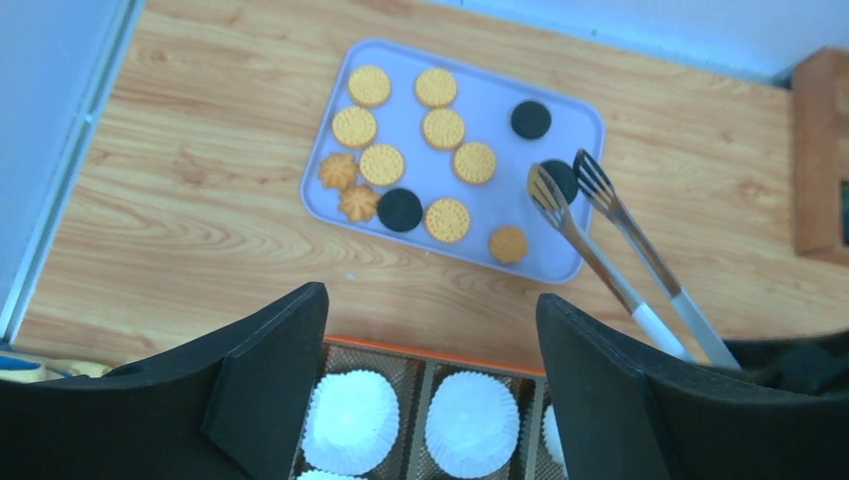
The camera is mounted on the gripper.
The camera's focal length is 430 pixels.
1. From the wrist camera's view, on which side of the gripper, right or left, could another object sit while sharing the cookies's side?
left
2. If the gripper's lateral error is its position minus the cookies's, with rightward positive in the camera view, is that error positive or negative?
positive
